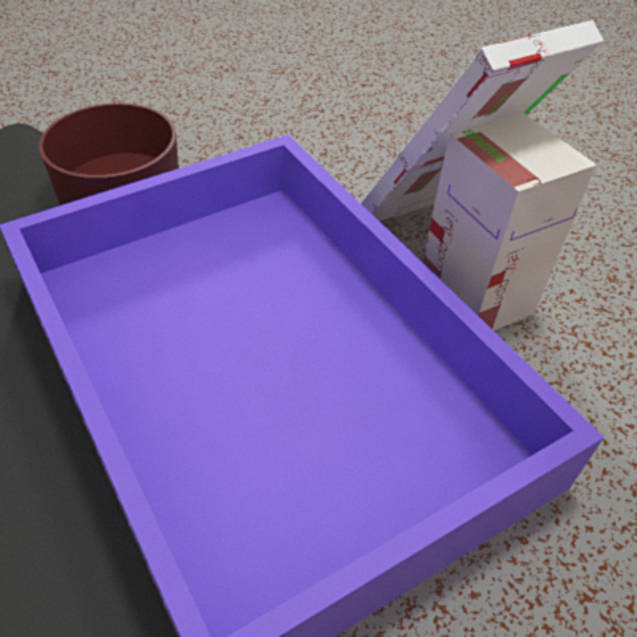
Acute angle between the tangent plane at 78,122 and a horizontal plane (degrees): 87
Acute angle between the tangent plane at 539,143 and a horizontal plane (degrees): 0
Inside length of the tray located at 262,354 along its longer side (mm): 223
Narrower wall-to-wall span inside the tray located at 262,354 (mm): 151
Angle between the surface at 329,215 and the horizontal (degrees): 90
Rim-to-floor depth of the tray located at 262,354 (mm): 32
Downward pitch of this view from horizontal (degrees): 48
